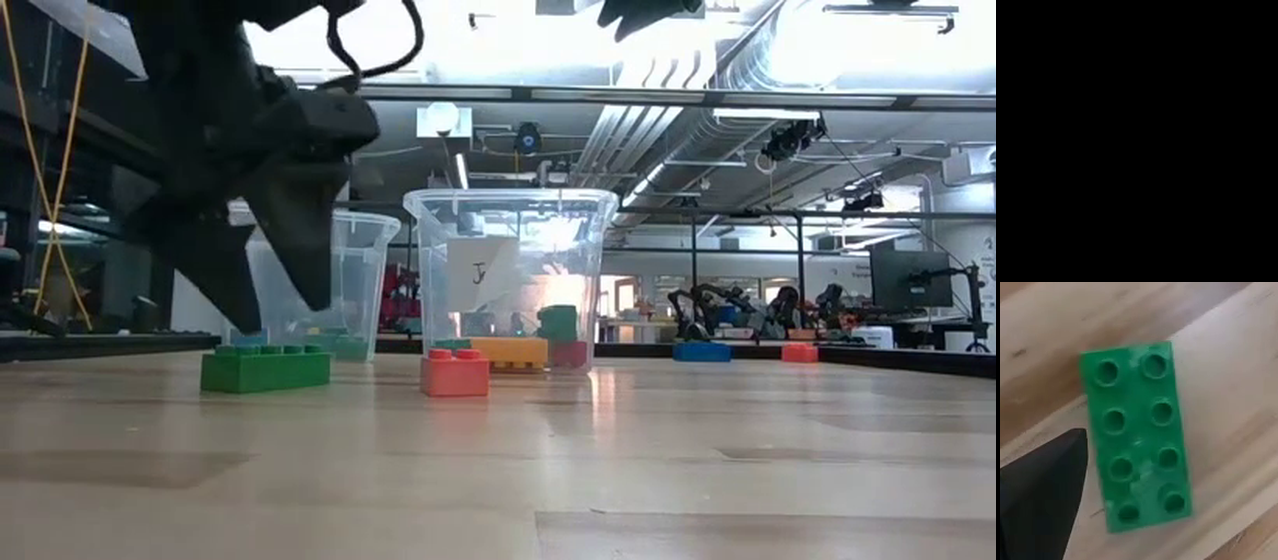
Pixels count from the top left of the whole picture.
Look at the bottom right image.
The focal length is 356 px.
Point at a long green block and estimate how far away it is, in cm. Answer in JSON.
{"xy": [1137, 439], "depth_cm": 12.0}
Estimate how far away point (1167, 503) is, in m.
0.124
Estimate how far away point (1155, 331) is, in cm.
14.1
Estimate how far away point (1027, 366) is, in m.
0.132
